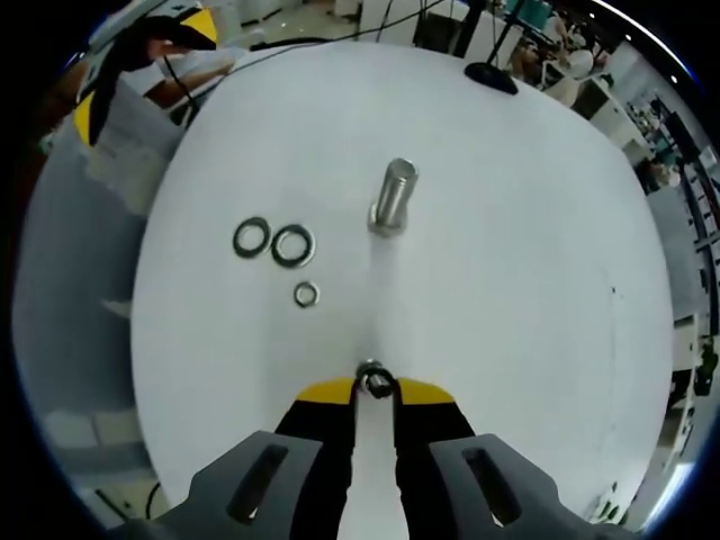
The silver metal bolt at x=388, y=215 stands 2.6 inches high.
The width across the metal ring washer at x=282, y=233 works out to 1.3 inches.
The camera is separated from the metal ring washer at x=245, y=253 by 6.6 inches.
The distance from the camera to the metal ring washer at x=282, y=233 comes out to 6.9 inches.
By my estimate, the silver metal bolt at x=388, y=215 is 6.4 inches from the camera.
